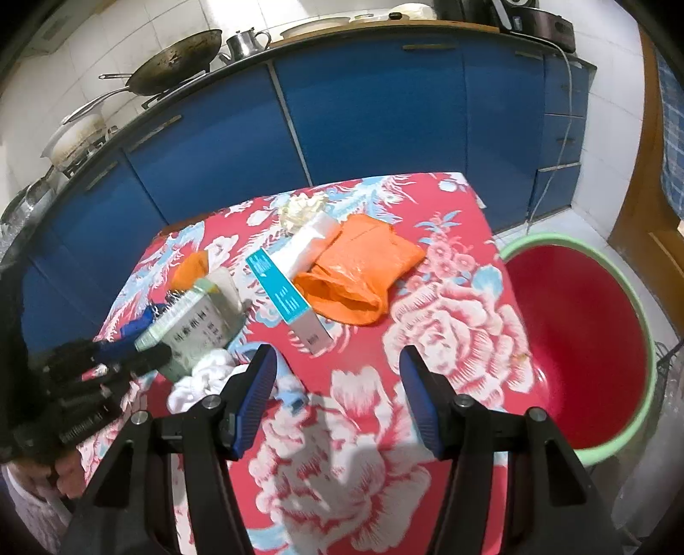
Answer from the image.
* **the spot at (357, 116) depth estimate:** 51.5 cm
* **distance between the spot at (374, 158) and the spot at (128, 246):** 71.4 cm
* **white tissue wad position in the image:** (201, 376)
